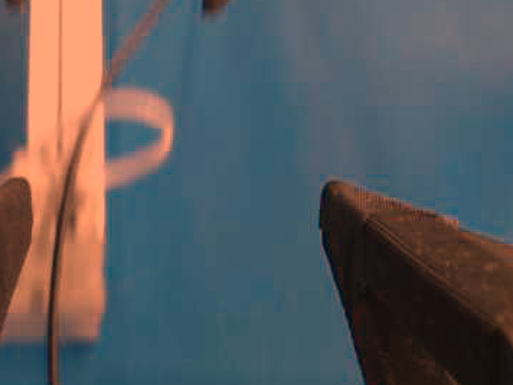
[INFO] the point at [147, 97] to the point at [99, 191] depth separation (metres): 0.07
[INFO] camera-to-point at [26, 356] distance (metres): 0.33
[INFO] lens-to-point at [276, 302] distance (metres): 0.37
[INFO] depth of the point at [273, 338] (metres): 0.36
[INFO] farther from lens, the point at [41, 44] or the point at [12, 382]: point at [41, 44]
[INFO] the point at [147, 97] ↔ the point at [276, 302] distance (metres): 0.11
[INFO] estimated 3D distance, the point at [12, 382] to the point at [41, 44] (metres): 0.14
